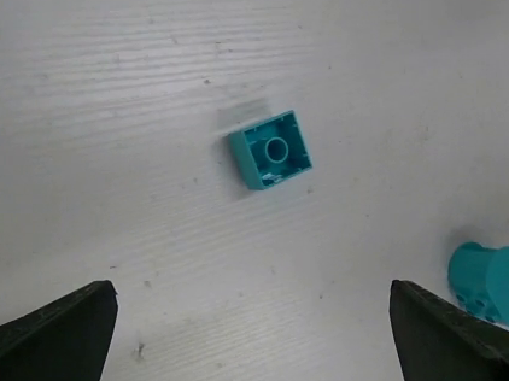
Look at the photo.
TCP to the small teal lego located at (270,153) along tool axis = 107mm
